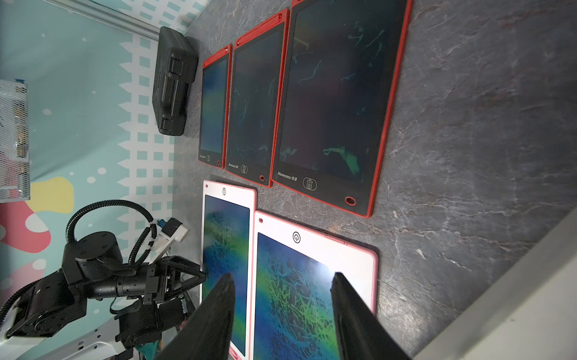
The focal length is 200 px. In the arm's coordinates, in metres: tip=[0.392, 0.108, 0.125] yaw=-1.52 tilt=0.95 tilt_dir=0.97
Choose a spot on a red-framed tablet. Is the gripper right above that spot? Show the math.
Red-framed tablet: at (217, 64)
Where the gripper would land: (384, 244)
Offset right in the picture ≈ -0.331 m
Offset up in the picture ≈ 0.285 m
Picture right, in the arm's axes = (cos(yaw), sin(yaw)) = (cos(-1.52), sin(-1.52)) = (0.051, -0.999)
Picture up, in the arm's axes = (-sin(yaw), cos(yaw)) = (0.999, 0.051)
Move = offset right × picture right + offset up × picture up = -0.331 × (0.051, -0.999) + 0.285 × (0.999, 0.051) = (0.268, 0.345) m
Target = tip + move = (0.392, 0.108) + (0.268, 0.345) = (0.660, 0.453) m
Length of the move = √(0.268² + 0.345²) = 0.437 m
Lined up (within 0.02 m)? 0.437 ≥ 0.02, so no
